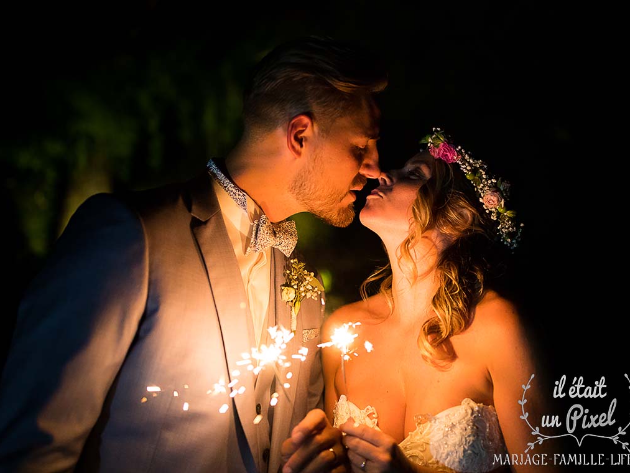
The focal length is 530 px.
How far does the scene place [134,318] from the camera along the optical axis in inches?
92.4

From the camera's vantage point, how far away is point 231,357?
2.52 meters

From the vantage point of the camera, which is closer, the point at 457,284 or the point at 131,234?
the point at 131,234

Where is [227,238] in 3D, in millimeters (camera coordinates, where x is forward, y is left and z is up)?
(2621, 431, -8)

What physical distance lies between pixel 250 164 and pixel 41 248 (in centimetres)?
191

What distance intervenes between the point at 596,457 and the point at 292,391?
2019 millimetres

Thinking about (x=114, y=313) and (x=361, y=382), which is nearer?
(x=114, y=313)

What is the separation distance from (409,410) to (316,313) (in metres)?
0.78

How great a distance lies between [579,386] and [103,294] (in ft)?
8.98

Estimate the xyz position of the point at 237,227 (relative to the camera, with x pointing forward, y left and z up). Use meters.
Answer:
(2.84, 0.42, 0.05)

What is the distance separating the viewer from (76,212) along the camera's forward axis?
2422mm

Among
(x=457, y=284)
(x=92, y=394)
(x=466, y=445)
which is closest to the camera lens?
(x=92, y=394)

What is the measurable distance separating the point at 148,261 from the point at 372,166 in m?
1.43

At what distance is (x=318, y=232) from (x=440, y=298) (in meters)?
1.52

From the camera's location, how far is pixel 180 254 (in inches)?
97.2

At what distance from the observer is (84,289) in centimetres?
223

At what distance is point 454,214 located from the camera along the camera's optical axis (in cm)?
326

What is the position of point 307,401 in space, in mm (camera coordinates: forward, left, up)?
(3210, 45, -1000)

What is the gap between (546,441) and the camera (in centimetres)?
261

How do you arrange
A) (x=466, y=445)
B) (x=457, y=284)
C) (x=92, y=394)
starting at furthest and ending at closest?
(x=457, y=284)
(x=466, y=445)
(x=92, y=394)

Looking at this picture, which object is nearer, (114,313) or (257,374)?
(114,313)

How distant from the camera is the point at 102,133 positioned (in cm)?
388

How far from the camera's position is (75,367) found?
218 centimetres
